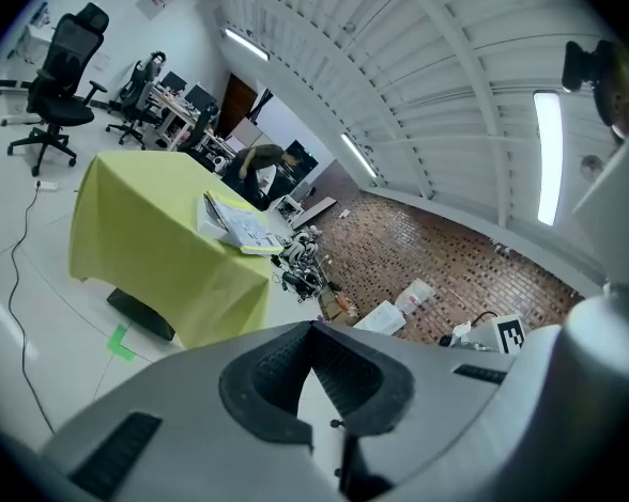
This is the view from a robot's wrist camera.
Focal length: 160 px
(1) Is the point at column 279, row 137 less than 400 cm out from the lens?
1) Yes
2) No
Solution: 2)
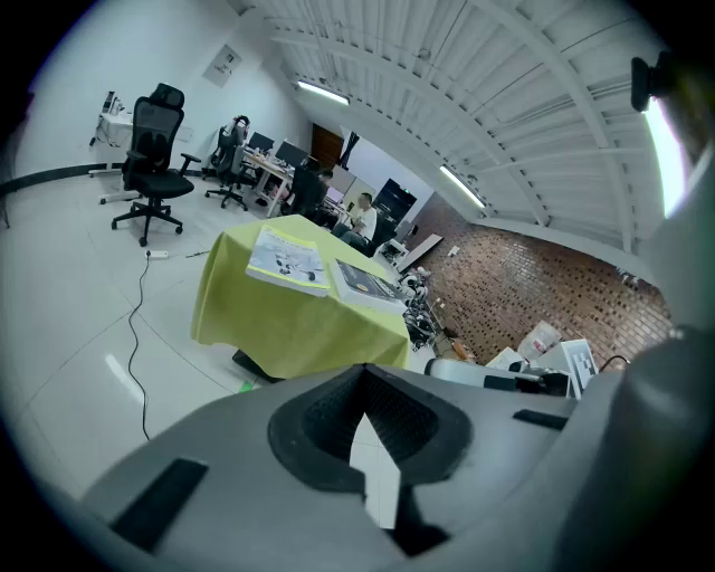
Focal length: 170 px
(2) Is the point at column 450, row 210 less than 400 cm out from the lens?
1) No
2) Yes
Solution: 1)
